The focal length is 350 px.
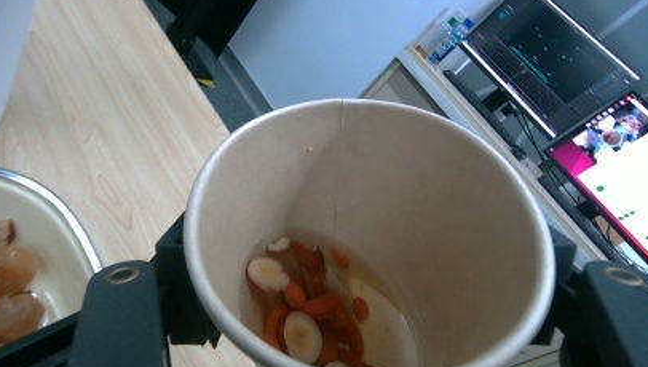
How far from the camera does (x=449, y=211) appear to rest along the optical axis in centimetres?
9.6

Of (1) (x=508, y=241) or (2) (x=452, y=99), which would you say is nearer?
(1) (x=508, y=241)

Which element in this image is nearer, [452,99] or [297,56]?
[452,99]

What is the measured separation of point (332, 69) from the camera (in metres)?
1.536

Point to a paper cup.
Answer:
(372, 230)

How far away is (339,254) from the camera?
0.135m

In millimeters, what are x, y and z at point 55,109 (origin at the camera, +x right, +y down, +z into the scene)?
(-259, -72, 326)

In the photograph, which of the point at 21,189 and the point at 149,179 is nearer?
the point at 21,189

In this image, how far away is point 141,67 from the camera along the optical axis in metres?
0.448

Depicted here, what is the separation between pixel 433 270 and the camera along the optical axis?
0.348 ft

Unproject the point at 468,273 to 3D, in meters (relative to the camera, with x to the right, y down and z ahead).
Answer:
(0.037, 0.023, 0.090)

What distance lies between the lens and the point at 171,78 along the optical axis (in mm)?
474

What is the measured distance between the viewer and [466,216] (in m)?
0.091

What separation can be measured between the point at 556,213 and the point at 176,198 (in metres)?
1.217

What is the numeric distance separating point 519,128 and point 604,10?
0.591 m

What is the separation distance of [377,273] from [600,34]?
2.005m

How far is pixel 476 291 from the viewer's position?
3.38 inches

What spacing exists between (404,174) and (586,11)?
6.642ft
